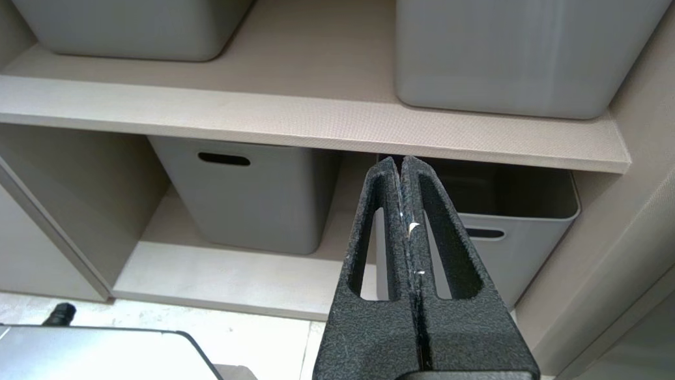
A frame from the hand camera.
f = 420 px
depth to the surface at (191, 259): 79.9 cm
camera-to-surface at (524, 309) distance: 65.9 cm
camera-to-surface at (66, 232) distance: 62.2 cm
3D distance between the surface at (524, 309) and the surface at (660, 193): 35.9 cm
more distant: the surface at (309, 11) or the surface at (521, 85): the surface at (309, 11)
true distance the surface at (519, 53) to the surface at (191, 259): 66.0 cm
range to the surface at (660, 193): 35.3 cm
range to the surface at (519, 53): 36.4 cm
